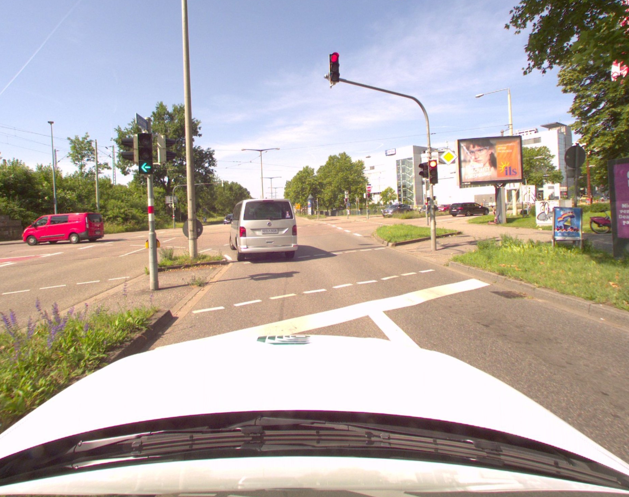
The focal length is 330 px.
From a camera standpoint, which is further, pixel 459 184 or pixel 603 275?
pixel 459 184

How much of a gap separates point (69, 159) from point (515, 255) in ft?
153

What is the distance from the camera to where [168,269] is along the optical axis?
8.71 metres

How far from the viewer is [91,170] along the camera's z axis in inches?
1479

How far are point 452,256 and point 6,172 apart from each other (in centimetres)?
3577

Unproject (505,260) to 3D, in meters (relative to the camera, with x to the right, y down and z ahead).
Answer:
(4.34, 0.23, 8.23)

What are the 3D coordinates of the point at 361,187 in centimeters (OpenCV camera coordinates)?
(1083, -1468, 8024)

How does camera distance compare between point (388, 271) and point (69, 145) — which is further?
point (69, 145)

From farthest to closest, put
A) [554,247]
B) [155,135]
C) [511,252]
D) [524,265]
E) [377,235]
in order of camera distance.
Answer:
[377,235] > [554,247] > [511,252] > [524,265] > [155,135]

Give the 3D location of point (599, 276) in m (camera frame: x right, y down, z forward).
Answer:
(4.88, 0.44, 6.39)

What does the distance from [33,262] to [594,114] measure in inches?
2040

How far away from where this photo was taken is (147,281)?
7582 millimetres

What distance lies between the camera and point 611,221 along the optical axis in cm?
878

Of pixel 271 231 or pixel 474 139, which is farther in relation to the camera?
pixel 474 139

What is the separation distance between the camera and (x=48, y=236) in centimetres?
1934

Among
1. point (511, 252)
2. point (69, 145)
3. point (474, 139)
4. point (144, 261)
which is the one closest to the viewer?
point (511, 252)

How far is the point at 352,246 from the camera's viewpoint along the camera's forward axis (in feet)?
46.6

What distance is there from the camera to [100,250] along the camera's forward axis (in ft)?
49.5

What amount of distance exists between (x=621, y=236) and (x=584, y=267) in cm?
254

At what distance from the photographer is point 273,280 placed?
7.42 meters

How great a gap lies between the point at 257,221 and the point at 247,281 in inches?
104

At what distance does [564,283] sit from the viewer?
6288 mm

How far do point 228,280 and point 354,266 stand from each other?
3484 millimetres
